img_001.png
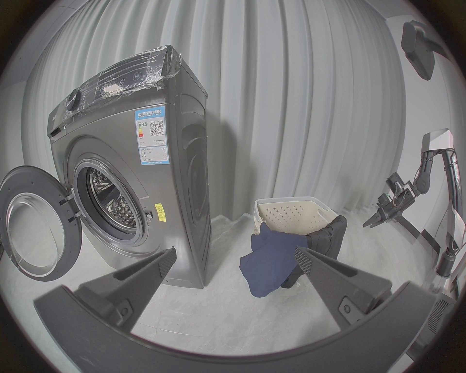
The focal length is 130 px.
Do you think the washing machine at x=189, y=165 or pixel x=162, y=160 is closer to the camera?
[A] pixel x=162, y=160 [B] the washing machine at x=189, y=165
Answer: A
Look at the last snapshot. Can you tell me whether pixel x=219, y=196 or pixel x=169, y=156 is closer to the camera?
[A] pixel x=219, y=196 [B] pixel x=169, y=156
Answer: B
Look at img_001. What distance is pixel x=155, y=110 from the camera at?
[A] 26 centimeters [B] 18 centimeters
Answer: B
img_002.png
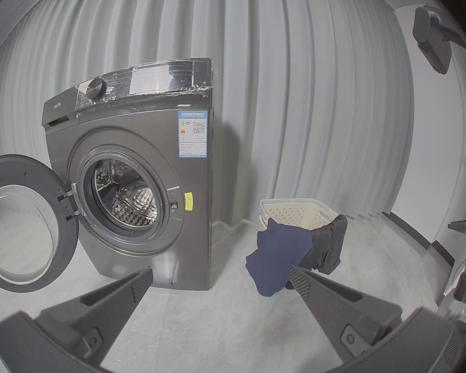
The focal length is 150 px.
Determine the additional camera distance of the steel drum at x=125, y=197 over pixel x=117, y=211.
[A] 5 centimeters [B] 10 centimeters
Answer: B
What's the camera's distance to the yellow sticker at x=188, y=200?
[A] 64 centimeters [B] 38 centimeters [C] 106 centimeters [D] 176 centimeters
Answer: B
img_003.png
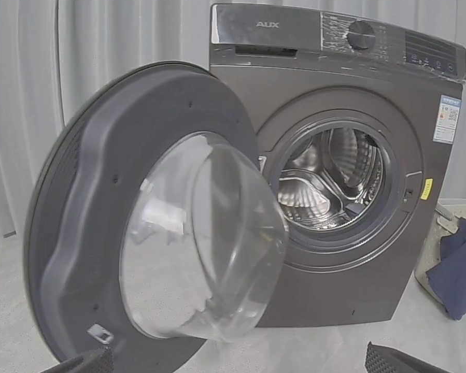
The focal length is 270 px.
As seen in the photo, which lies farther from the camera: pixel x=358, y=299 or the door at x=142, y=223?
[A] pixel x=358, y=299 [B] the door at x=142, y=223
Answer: A
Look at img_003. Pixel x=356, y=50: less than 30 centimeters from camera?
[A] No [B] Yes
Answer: A
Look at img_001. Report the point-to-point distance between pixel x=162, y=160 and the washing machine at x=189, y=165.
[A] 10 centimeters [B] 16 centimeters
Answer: A
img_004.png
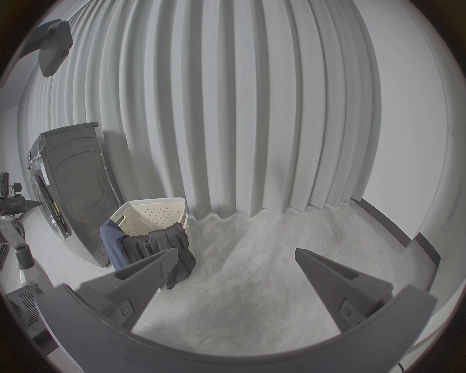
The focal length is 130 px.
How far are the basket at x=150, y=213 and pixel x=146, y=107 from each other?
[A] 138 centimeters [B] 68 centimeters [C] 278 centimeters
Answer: B
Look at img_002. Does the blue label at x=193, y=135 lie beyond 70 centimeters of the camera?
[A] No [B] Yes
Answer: A
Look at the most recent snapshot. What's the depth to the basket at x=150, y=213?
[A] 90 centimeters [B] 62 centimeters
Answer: B
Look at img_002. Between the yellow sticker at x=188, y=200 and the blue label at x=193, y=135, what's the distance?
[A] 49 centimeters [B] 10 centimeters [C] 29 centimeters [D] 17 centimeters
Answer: D
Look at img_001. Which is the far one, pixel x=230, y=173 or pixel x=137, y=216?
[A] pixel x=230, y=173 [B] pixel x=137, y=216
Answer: A
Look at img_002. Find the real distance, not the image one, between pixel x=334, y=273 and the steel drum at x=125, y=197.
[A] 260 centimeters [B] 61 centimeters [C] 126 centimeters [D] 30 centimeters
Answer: C
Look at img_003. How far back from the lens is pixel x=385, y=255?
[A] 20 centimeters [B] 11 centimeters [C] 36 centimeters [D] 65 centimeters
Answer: D
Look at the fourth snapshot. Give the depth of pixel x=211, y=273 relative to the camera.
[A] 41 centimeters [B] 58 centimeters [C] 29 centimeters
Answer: B
